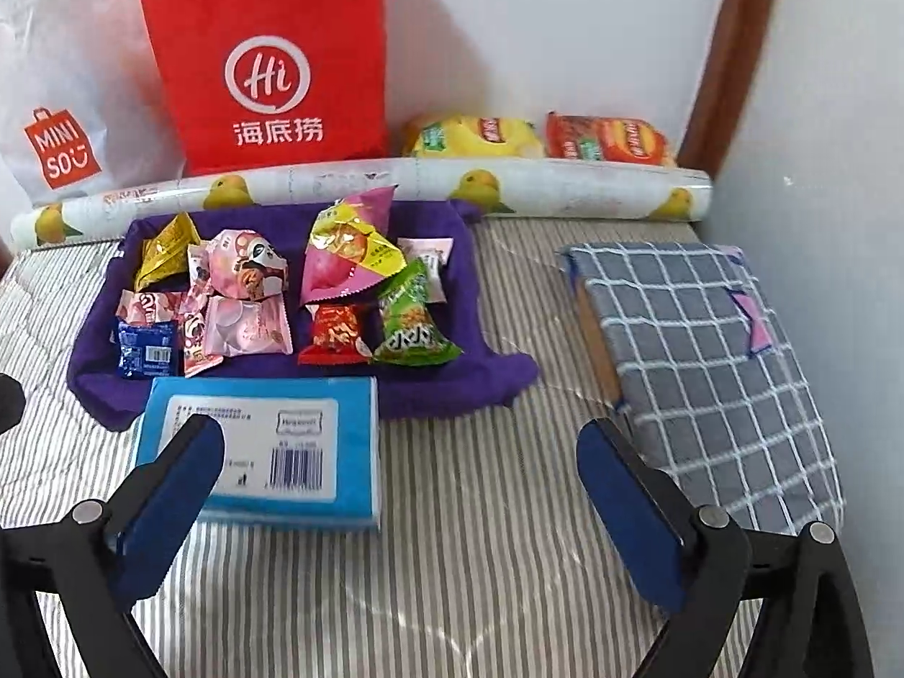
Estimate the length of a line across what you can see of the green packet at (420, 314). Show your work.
Real size ≈ 7.5 cm
Endpoints: (415, 366), (425, 264)
Size in pixels = √((425 − 415)² + (366 − 264)²) = 102 px
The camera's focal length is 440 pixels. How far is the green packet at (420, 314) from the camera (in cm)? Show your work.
Depth = focal length × real size / size in pixels = 440 × 7.5 / 102 = 32.4 cm
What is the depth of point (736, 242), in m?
0.517
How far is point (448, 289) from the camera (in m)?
0.379
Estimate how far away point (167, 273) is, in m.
0.373
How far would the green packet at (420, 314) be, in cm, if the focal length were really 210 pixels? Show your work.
Depth = focal length × real size / size in pixels = 210 × 7.5 / 102 = 15.4 cm
